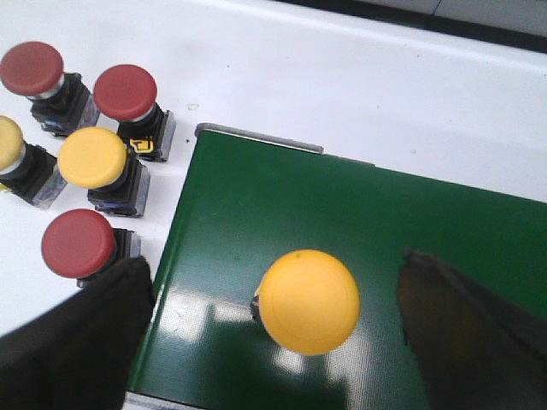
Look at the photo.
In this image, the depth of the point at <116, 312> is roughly 9 cm.
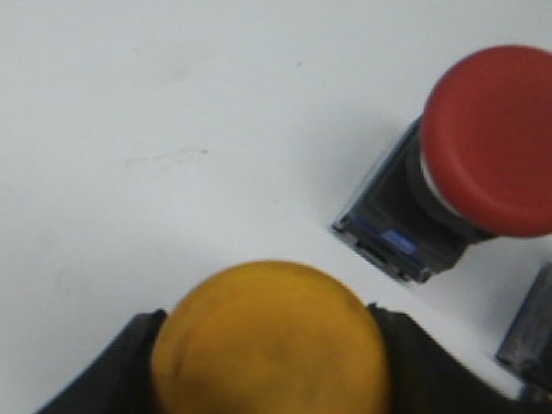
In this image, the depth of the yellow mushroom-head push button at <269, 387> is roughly 10 cm.
